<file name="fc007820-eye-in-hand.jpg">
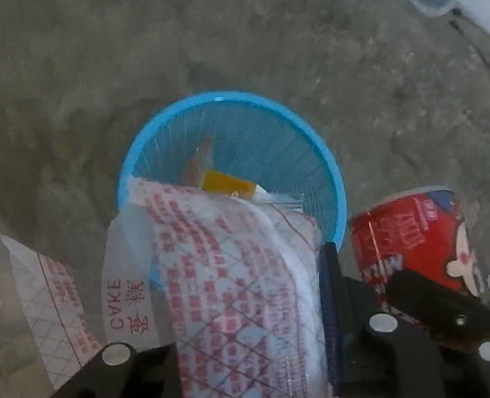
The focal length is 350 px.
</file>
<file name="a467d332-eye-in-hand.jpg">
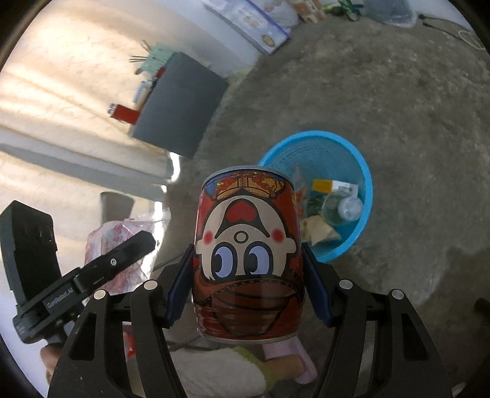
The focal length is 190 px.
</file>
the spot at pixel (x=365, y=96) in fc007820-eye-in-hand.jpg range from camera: 73.3 centimetres.
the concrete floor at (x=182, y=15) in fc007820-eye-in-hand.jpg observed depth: 66.7 centimetres.
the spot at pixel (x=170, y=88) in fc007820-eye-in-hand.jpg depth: 61.8 centimetres.
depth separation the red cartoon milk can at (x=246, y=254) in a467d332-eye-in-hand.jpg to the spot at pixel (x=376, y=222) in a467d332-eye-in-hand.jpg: 29.6 centimetres.
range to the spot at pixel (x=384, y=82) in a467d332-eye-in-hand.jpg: 41.3 centimetres.
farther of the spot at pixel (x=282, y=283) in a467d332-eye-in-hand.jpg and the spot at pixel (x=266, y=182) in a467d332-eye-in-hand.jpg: The spot at pixel (x=266, y=182) in a467d332-eye-in-hand.jpg.
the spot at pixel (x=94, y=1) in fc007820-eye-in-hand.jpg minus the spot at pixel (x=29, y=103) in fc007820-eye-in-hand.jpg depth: 8.4 centimetres.
